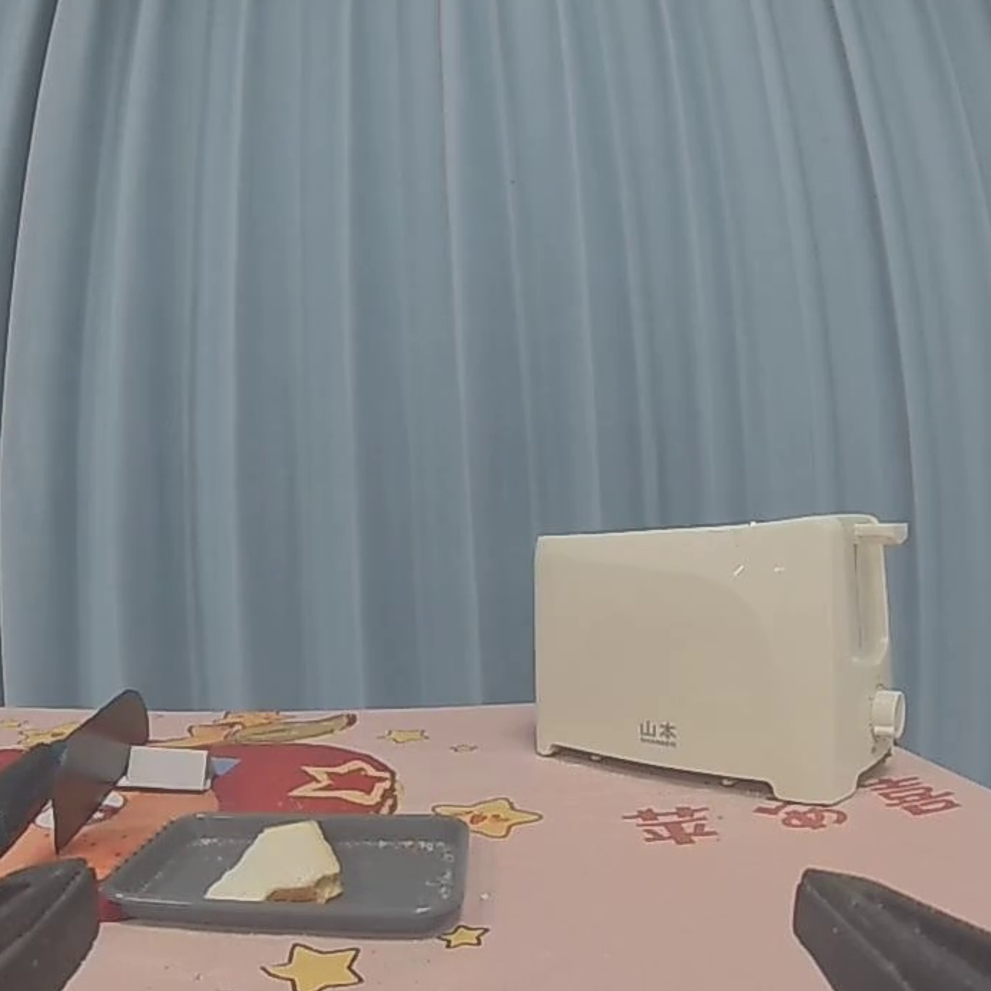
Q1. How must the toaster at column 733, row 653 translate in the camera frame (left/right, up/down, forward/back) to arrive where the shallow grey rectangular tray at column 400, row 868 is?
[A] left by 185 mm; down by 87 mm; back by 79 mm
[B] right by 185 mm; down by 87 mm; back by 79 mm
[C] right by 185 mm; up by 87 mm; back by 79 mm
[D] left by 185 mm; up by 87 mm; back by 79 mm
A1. [A]

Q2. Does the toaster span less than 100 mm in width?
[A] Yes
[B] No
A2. [B]

